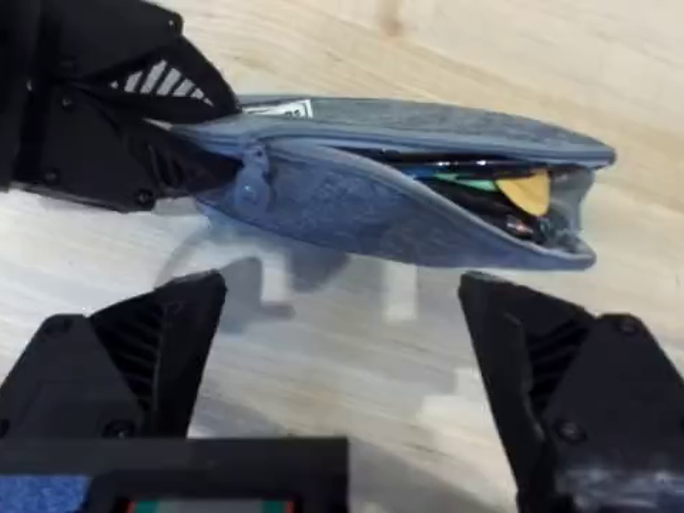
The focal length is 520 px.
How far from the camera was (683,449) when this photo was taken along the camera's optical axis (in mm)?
102

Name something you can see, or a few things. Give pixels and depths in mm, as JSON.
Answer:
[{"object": "grey-blue fabric pencil pouch", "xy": [405, 185], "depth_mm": 238}, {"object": "light plank-grained wooden table", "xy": [676, 86], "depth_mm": 346}]

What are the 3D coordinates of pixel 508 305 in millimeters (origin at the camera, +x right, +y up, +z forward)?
(49, -15, 156)

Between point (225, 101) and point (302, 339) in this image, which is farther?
point (302, 339)

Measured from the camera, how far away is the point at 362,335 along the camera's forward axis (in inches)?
13.01

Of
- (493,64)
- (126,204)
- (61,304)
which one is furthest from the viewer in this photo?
(493,64)

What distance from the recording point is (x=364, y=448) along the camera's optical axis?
1.095 feet

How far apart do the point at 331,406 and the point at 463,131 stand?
0.618ft

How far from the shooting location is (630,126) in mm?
343

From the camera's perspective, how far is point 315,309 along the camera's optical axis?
12.84 inches

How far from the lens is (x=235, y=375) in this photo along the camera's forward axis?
323mm

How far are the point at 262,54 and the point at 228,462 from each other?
272 mm

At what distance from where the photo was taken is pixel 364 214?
0.26 meters

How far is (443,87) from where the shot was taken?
328mm

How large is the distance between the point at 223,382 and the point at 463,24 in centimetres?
27.0

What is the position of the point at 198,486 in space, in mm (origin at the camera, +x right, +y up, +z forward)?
(-26, -41, 94)

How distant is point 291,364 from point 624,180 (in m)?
0.25

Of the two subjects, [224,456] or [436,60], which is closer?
[224,456]
